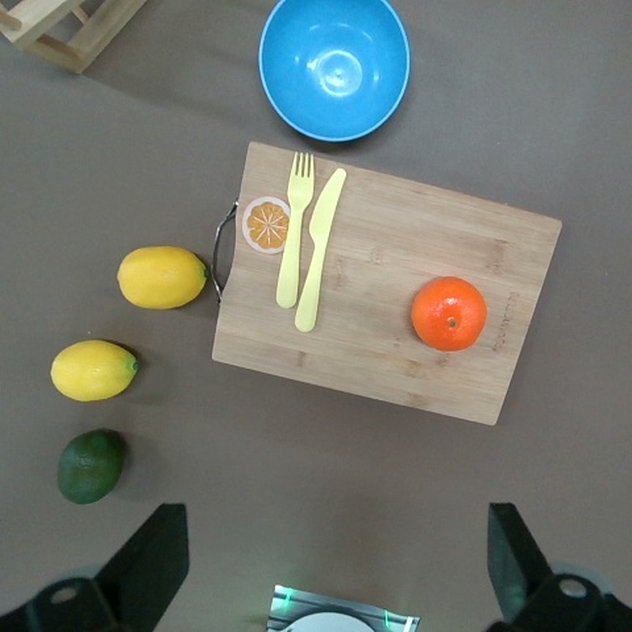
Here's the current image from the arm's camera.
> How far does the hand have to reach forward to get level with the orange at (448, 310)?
About 0.333m, forward only.
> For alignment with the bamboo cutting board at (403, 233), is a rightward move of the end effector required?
Yes
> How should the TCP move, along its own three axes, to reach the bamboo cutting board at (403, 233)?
Move the gripper 0.043m to the right, 0.121m up and 0.378m forward.
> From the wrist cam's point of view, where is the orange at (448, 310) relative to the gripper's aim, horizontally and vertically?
Roughly 0.083m to the right and 0.044m up.
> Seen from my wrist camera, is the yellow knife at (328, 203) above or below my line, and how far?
Nudge it 0.151m up.
